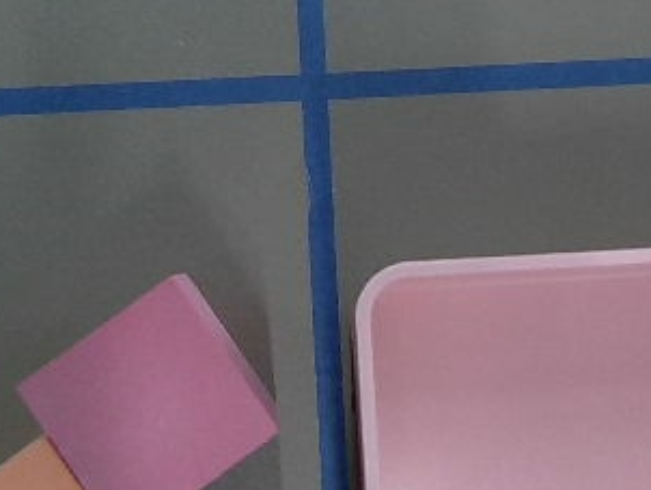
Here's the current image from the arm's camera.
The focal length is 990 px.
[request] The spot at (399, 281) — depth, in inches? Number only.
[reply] 14
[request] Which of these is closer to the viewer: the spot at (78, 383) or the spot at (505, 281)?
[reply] spot at (78, 383)
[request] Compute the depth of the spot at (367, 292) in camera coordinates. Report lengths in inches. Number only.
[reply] 13
